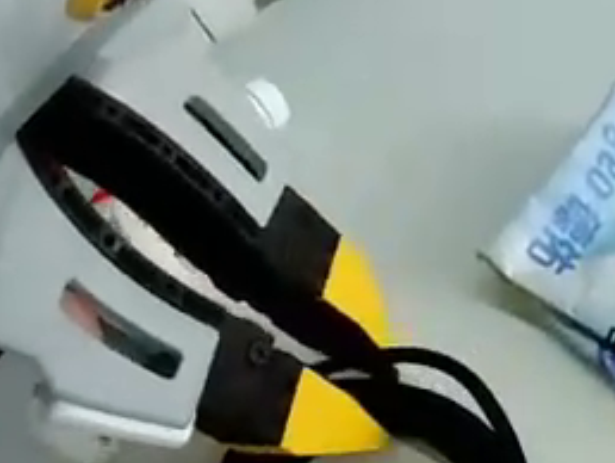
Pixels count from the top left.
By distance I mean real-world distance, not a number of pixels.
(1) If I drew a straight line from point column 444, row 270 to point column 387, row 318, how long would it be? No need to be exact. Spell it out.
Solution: Twenty-seven millimetres.
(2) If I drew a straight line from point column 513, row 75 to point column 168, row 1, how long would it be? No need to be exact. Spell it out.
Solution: Two hundred four millimetres.
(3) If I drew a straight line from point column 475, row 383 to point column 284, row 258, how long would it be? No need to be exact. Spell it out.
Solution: Sixty-one millimetres.
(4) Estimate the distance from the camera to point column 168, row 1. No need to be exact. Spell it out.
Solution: One hundred seven millimetres.
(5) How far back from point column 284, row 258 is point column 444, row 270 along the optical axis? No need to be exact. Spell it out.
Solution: Fifty-five millimetres.
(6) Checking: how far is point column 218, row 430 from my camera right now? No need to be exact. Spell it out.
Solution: One hundred one millimetres.
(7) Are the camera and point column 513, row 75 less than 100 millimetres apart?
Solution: No.
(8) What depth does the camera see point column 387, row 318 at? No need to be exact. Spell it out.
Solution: One hundred seventy-five millimetres.
